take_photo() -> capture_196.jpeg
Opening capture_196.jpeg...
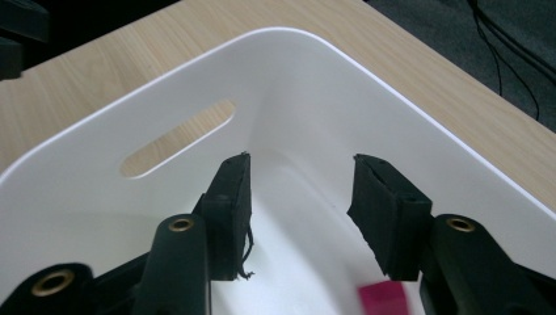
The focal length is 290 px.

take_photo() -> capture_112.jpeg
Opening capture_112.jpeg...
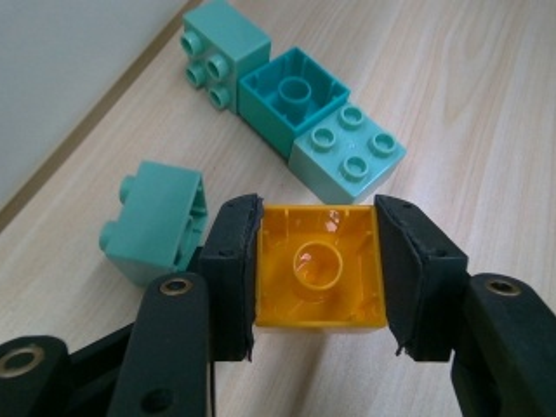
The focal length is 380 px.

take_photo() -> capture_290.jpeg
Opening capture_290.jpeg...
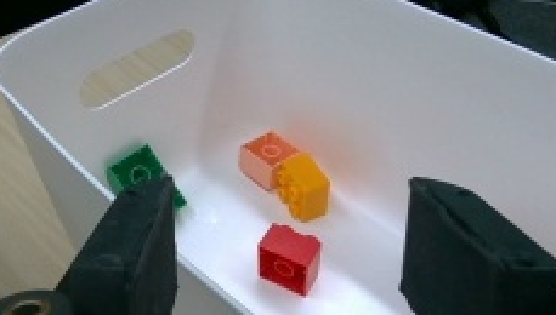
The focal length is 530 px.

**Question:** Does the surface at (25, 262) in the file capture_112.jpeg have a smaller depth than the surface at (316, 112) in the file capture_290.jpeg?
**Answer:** Yes

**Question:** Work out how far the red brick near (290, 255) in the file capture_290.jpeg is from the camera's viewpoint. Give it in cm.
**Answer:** 29.6 centimeters

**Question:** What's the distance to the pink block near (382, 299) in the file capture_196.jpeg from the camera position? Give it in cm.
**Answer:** 22.2 centimeters

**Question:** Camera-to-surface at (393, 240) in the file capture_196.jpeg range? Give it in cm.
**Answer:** 7.4 centimeters

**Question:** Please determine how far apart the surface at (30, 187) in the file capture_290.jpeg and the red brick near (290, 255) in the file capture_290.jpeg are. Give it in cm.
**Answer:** 20.6 centimeters

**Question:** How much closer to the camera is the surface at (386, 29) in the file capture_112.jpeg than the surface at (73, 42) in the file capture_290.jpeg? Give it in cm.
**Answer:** 6.8 centimeters

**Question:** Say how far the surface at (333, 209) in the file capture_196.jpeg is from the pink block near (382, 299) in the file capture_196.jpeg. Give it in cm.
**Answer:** 8.0 centimeters

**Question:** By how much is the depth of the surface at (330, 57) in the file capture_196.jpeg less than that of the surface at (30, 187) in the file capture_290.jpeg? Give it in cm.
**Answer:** 21.6 centimeters

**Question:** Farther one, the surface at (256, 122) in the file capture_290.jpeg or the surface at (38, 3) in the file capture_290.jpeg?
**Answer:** The surface at (38, 3) in the file capture_290.jpeg

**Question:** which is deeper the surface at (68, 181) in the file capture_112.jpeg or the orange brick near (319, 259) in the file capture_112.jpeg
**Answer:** The surface at (68, 181) in the file capture_112.jpeg

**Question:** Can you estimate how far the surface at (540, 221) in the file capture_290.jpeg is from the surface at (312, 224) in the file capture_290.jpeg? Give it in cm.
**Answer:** 13.6 centimeters

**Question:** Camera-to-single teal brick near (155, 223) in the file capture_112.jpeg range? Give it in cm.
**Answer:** 10.9 centimeters

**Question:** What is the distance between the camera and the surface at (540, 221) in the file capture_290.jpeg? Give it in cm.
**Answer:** 27.2 centimeters

